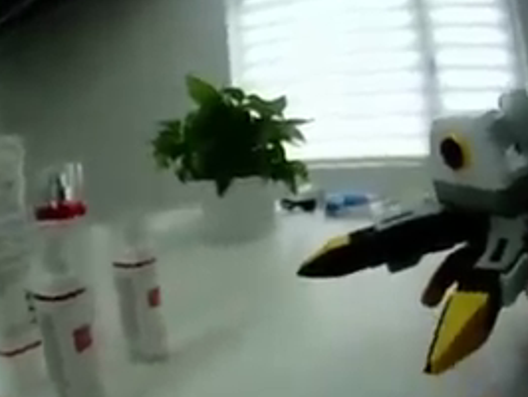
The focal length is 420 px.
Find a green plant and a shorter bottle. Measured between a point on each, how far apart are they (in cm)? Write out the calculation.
Green plant: pixel (233, 137), depth ≈ 92.4 cm
Shorter bottle: pixel (135, 272), depth ≈ 31.2 cm
Difference in the image plane ≈ 25.8 cm
Depth difference = 92.4 - 31.2 = 61.2 cm
Total distance = √(difference in the image plane² + depth difference²) = √(25.8² + 61.2²) = 66.4 cm
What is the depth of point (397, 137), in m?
2.12
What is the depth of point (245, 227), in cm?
94.8
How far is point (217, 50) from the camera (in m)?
2.50
